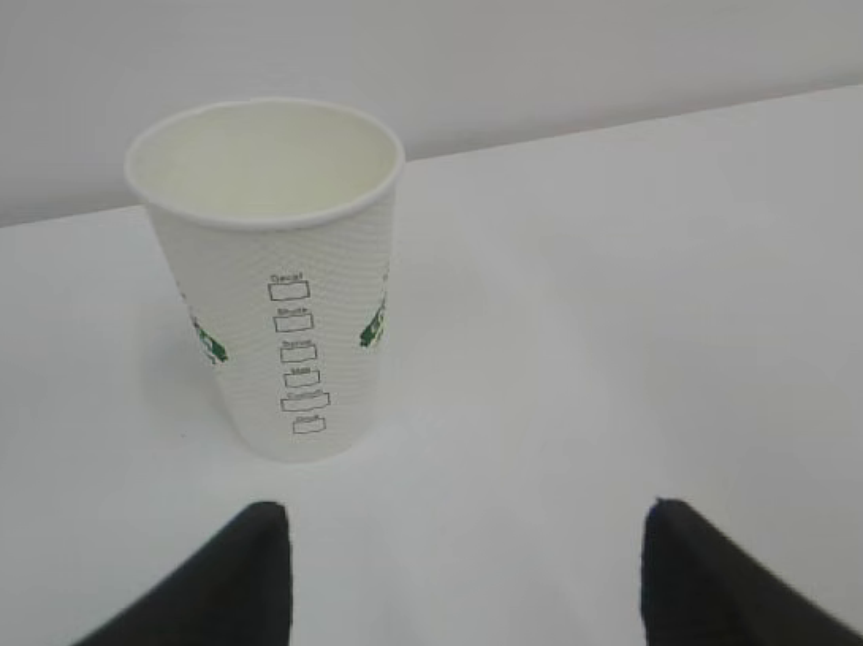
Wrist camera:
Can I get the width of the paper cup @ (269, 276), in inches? My estimate is 3.0 in.
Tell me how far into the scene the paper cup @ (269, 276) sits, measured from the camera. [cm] Depth: 23.5 cm.
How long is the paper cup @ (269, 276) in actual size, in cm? 12.2 cm or so.
